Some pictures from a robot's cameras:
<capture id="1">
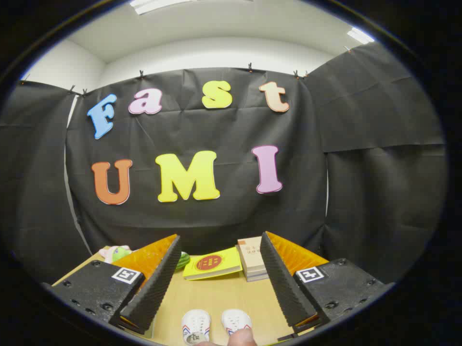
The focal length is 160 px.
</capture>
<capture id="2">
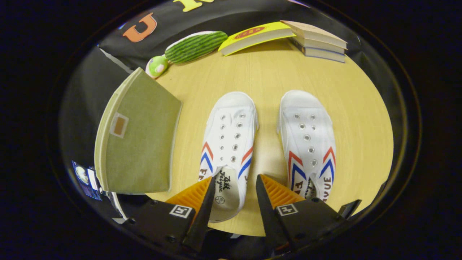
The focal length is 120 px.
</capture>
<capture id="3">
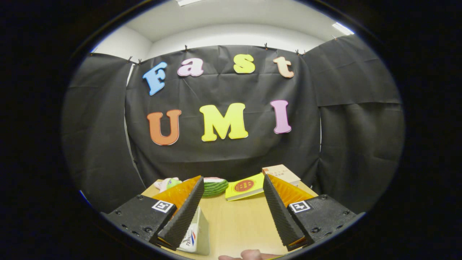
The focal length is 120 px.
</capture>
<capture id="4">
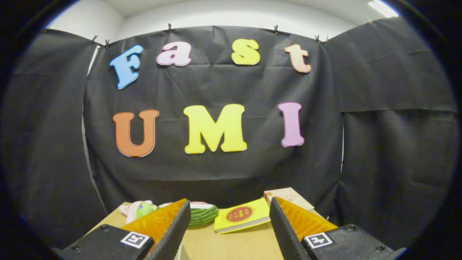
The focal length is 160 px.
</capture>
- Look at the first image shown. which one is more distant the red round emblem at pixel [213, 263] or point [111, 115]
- point [111, 115]
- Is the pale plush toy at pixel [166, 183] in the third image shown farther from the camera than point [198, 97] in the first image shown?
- no
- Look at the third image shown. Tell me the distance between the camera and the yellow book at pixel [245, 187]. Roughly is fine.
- 622 mm
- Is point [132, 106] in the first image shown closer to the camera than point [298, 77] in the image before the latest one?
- yes
